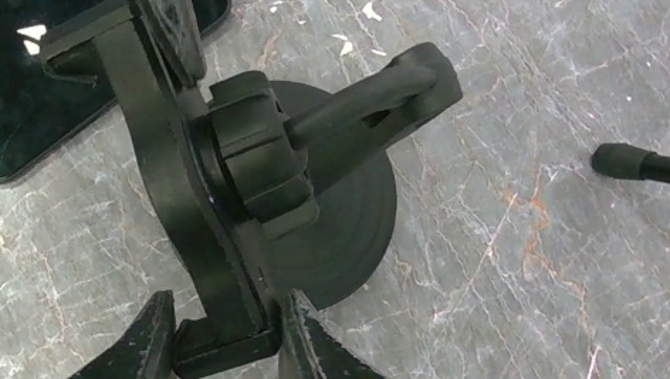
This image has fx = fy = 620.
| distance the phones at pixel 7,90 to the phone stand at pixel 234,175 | 7.6 in. |
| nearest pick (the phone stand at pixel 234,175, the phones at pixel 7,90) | The phone stand. |
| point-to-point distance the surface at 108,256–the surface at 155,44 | 7.0 in. |
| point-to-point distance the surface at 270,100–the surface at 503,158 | 9.5 in. |
